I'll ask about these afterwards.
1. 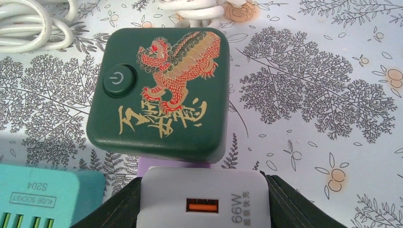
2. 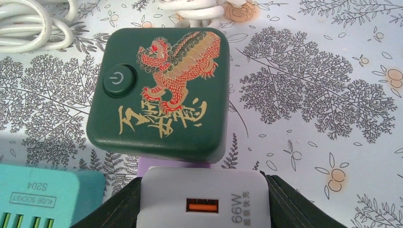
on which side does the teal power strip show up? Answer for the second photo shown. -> left
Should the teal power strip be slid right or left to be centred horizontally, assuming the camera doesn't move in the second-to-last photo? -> right
